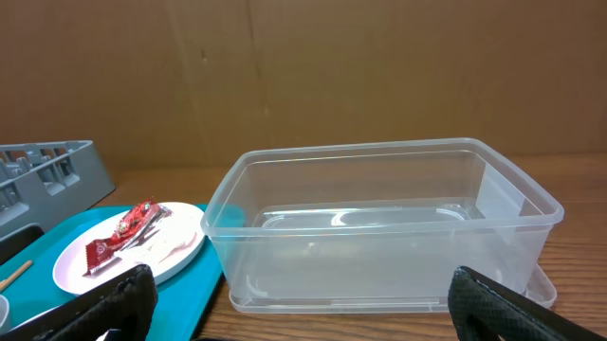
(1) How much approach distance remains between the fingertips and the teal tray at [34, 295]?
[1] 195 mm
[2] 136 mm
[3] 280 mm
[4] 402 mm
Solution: [1]
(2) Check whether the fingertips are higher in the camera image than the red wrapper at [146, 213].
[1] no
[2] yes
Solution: [1]
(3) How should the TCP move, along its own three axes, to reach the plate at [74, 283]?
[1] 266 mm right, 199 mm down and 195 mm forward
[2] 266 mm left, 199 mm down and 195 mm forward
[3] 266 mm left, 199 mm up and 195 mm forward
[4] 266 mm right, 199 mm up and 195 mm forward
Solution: [2]
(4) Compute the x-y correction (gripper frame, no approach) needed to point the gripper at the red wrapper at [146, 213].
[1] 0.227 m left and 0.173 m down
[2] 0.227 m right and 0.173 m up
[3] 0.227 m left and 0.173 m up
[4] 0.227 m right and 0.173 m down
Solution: [1]
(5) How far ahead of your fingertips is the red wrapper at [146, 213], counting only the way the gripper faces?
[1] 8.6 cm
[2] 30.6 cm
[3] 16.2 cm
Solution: [2]
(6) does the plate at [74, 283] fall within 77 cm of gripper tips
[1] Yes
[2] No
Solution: [1]
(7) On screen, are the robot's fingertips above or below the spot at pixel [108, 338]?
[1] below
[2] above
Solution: [2]
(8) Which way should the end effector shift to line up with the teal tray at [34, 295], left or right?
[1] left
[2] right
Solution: [1]
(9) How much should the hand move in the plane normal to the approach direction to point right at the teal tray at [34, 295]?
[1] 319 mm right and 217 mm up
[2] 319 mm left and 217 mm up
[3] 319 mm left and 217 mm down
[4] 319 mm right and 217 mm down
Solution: [3]
